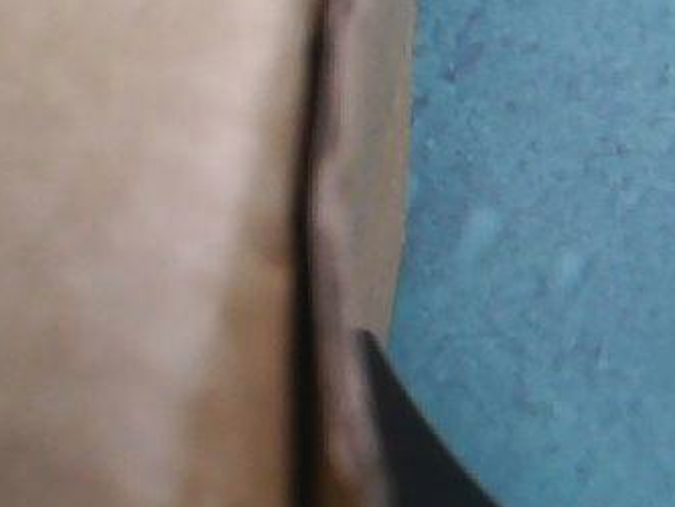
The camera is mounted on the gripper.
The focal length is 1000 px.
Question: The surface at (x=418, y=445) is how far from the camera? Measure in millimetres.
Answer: ~95 millimetres

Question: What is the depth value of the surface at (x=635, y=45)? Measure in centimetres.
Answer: ~24.1 centimetres

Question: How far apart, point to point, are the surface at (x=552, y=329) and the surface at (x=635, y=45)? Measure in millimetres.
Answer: ~72 millimetres

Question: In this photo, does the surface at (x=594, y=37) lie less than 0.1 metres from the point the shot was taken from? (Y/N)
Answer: N

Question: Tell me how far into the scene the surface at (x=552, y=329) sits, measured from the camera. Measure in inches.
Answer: ~9.1 inches

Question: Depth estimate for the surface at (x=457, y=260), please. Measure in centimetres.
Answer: ~23.5 centimetres

